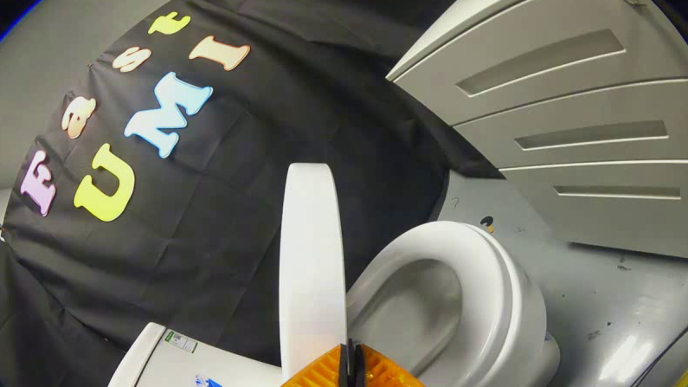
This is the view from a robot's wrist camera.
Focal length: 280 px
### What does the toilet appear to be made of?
Glossy white ceramic or plastic

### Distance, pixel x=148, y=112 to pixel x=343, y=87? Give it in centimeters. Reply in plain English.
The distance from pixel x=148, y=112 to pixel x=343, y=87 is 88.9 cm.

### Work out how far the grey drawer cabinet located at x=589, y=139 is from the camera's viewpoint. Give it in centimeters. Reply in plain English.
The range from the camera to the grey drawer cabinet located at x=589, y=139 is 21.4 cm.

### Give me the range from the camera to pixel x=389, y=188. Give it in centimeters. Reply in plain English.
Pixel x=389, y=188 is at a depth of 115.0 cm.

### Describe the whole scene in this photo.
A wide-angle, tilted view shows a white toilet on a grey floor, beside a pale cabinet with recessed handles. Behind them hangs a creased black sheet decorated with colourful letters. Orange gripper fingers reach in from the bottom edge, near a long white object.

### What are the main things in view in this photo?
Toilet, drawer cabinet, black sheet, colourful letters, gripper

